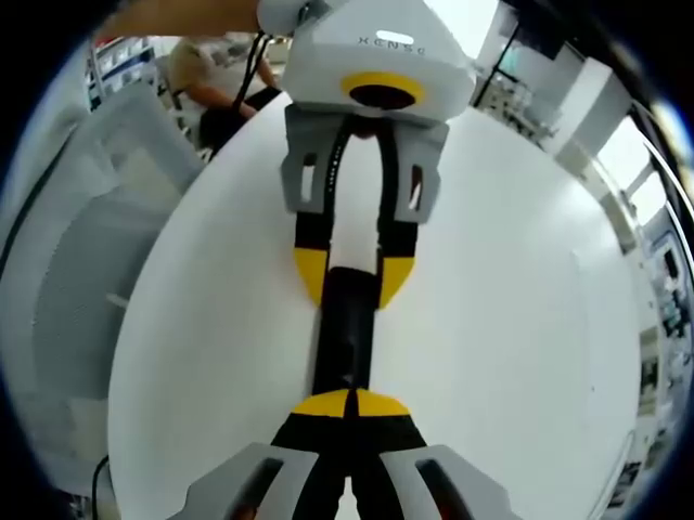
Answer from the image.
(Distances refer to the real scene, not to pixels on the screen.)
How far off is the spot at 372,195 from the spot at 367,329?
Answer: 14.0 centimetres
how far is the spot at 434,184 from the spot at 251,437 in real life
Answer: 21.2 centimetres
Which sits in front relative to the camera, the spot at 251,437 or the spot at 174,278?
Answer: the spot at 251,437
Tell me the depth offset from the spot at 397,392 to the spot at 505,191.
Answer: 12.4 centimetres
